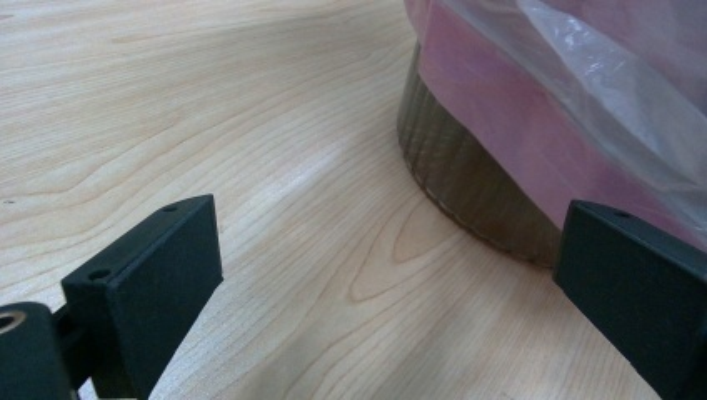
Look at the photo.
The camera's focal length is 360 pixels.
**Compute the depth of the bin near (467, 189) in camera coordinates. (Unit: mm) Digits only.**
167

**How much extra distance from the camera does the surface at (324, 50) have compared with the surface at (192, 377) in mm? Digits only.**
158

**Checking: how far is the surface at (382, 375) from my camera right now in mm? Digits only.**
128

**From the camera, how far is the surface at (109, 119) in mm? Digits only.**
184

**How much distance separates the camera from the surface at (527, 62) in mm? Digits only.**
91

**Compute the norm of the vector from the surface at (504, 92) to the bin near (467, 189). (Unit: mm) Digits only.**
72

